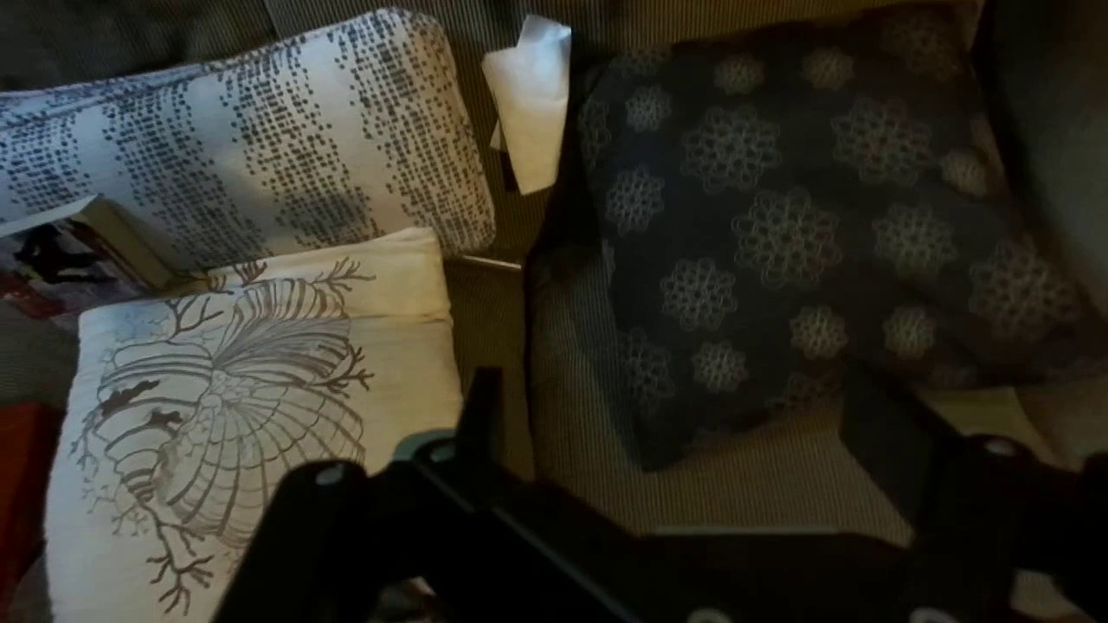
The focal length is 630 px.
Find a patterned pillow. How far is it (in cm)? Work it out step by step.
Position in the image: (817, 243)
Edges: (608, 268), (1003, 180)
Apparent size = sqrt((1003 - 608)^2 + (268 - 180)^2) = 405 px
Physical size ≈ 41.3 cm
Depth = focal length * physical size / apparent size = 630 * 41.3 / 405 = 64.2 cm
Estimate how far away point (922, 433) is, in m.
0.13
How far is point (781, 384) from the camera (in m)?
0.63
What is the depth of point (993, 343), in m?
0.61
